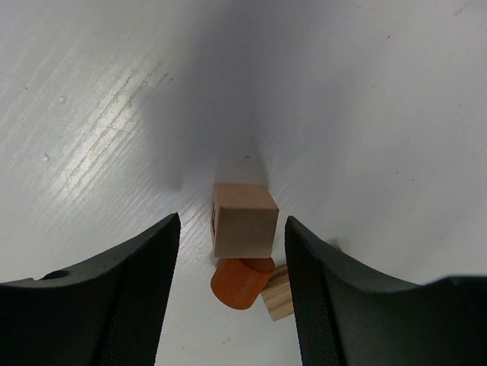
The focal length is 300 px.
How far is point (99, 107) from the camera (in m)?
0.143
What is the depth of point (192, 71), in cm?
14.3
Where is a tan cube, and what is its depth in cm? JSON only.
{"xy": [246, 211], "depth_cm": 14.4}
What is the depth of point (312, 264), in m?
0.088
